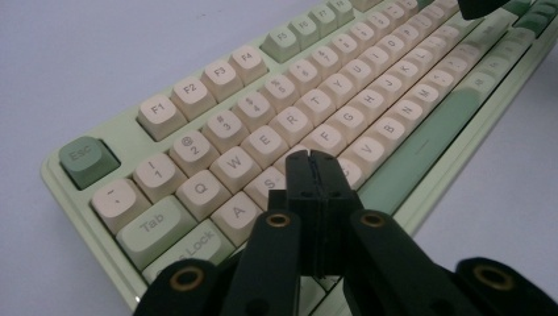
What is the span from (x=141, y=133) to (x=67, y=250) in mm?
67

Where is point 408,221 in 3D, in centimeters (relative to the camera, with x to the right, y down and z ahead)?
(5.8, 2.9, 12.8)

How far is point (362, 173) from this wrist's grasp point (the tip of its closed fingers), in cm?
3.6

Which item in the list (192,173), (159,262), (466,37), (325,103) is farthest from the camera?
(466,37)

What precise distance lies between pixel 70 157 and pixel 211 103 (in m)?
0.07

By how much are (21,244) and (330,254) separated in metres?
0.15

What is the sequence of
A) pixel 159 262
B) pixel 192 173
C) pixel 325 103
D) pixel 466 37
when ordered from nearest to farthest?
pixel 159 262 < pixel 192 173 < pixel 325 103 < pixel 466 37

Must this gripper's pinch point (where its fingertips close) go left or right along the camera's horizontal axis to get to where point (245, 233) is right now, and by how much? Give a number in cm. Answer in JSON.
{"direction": "left", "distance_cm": 2.3}

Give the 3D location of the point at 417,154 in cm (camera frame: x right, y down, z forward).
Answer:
(6.8, -0.2, 14.1)

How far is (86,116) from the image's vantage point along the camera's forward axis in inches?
7.20

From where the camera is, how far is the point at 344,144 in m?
0.14

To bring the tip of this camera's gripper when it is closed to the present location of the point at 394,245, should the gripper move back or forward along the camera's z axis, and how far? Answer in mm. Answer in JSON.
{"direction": "back", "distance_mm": 55}

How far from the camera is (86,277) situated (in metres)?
0.13

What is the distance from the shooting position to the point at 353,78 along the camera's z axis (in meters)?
0.17

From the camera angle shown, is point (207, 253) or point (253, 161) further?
point (253, 161)

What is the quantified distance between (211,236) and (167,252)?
0.058 feet

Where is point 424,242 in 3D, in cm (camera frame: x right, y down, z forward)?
(7.4, 4.3, 14.5)

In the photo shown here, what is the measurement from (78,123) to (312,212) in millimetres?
176

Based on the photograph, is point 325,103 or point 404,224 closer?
point 404,224

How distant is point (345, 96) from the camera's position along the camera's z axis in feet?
0.53

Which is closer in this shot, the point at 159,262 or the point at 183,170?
the point at 159,262

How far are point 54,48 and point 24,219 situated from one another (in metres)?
0.14

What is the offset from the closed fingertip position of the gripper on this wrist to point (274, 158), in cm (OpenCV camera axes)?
(-1.2, -0.7, 2.4)

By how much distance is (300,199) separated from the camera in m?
0.07

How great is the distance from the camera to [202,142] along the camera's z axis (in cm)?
13.2

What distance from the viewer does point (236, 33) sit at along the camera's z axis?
0.24 m

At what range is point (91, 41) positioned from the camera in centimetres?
22.3
